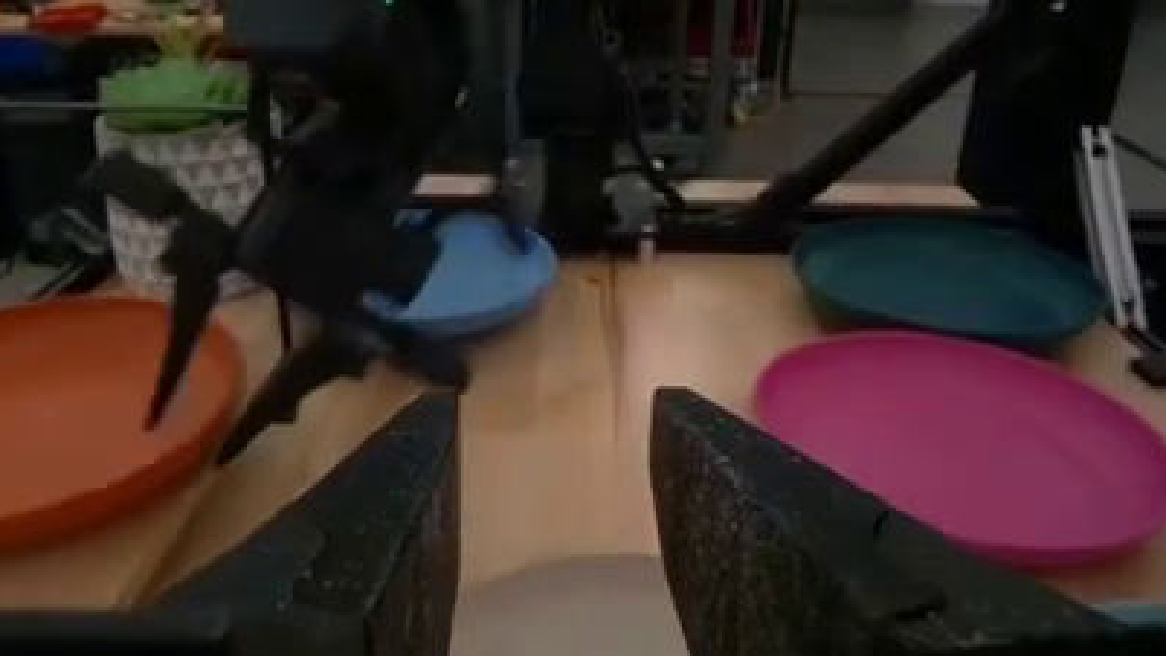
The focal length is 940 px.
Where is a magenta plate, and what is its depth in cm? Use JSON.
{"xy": [947, 422], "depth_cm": 51.9}
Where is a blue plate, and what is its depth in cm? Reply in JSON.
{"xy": [488, 283], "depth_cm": 67.7}
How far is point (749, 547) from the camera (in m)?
0.078
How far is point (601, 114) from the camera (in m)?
0.714
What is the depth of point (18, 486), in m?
0.416
